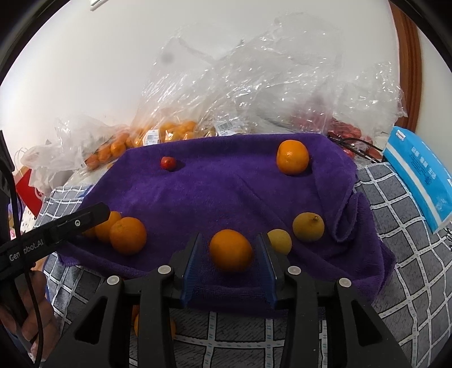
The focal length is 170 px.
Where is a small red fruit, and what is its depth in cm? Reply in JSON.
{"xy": [168, 163], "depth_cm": 24.3}
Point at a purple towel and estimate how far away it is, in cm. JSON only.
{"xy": [226, 192], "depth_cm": 19.9}
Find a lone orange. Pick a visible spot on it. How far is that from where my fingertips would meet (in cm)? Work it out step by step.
Where the fingertips would meet: pixel (230, 240), depth ≈ 12.9 cm
Lone orange: pixel (292, 157), depth ≈ 18.8 cm
Forward = object depth - fingertip depth = 18.8 - 12.9 = 5.9 cm
Right of the fingertips ≈ 7.1 cm
Down from the fingertips ≈ -7.7 cm
Total distance = √(forward² + right² + down²) = √(5.9² + 7.1² + (-7.7)²) = 12.0 cm
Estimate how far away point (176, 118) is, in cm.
30.6
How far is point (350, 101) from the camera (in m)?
0.250
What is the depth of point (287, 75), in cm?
18.6
